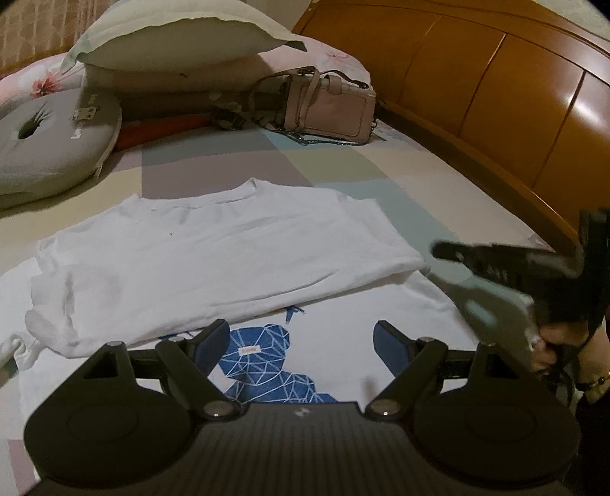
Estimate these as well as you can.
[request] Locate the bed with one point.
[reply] <343, 167>
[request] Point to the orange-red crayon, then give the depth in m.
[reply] can't see any orange-red crayon
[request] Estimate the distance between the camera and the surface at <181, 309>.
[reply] 0.208 m
